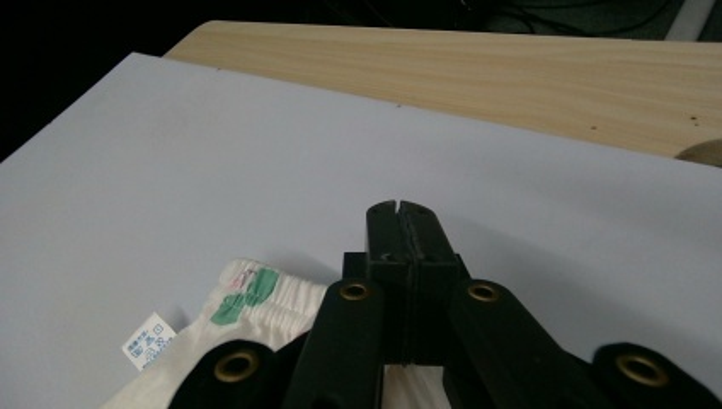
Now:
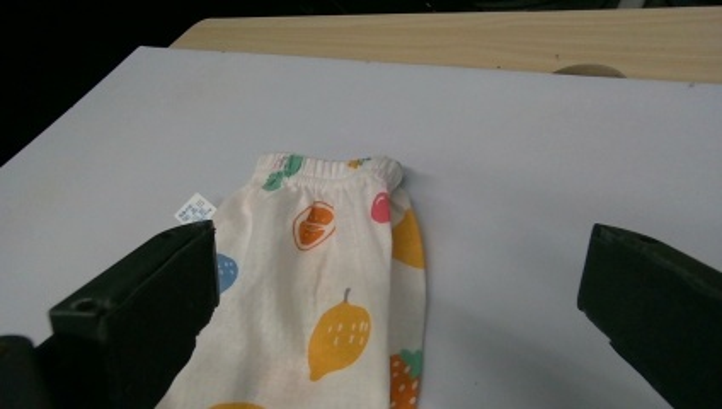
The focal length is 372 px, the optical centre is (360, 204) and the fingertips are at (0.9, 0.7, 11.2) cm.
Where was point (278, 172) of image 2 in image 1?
[237, 296]
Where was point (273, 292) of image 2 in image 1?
out of view
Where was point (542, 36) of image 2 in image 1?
[660, 83]
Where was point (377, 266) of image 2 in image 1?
out of view
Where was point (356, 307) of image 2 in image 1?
out of view
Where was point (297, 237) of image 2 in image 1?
out of view
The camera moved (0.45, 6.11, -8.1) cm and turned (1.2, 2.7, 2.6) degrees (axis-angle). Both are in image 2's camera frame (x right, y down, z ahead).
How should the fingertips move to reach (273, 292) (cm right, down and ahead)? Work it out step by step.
Match in image 1: out of view, so can't triangulate
Estimated depth ≈ 17.0 cm
Right of the camera = (x - centre x) × depth / focal length = (273 - 360) × 17.0 / 372 = -4.0 cm
Down from the camera = (y - centre y) × depth / focal length = (292 - 204) × 17.0 / 372 = 4.0 cm
From the fingertips = (right, down, depth) - fingertips = (-4.0, 4.0, 17.0) - (0.9, 0.7, 11.2) = (-4.9, 3.3, 5.8) cm
Between the fingers? no
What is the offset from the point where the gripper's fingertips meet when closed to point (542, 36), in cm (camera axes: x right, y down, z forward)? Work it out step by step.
Match in image 1: (660, 83)
Lens distortion: small
Without the rotation = (660, 83) rotated by (-1.2, -2.7, -2.6) degrees = (625, 83)
Disparity in x = 625 - 542 = 83 px
Pixels from centre = 625 - 360 = 265 px
Depth = (focal length × move right - pixels from centre × move ahead) / disparity = (372 × 0.45 - 265 × (-8.1)) / 83 = (167.4 - (-2146.5)) / 83 = 2313.9 / 83 = 27.9 cm
Right of the camera ≈ 13.8 cm
Down from the camera ≈ -12.8 cm
From the fingertips = (right, down, depth) - fingertips = (13.8, -12.8, 27.9) - (0.9, 0.7, 11.2) = (12.9, -13.5, 16.7) cm
Between the fingers? no
